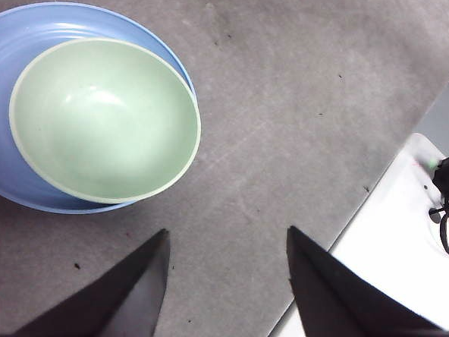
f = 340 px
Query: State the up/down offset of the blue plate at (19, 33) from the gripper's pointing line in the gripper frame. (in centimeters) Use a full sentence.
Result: In the gripper's frame, the blue plate at (19, 33) sits relative to its pointing line, up or down, at 6.5 centimeters up.
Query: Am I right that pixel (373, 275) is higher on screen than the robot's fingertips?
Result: No.
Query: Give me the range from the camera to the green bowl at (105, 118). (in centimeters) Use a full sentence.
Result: The estimated depth of the green bowl at (105, 118) from the camera is 28.6 centimeters.
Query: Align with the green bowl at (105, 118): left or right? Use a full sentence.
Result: To reach the green bowl at (105, 118), the hand has to go left.
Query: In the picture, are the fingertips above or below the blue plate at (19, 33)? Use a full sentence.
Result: The fingertips appear below the blue plate at (19, 33) in the picture.
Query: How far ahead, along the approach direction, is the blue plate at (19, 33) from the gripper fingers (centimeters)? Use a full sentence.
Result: Along the tool axis, the blue plate at (19, 33) sits beyond the tool tip by 18.1 centimeters.
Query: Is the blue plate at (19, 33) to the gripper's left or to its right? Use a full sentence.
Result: For alignment with the blue plate at (19, 33), the direction of travel is left.
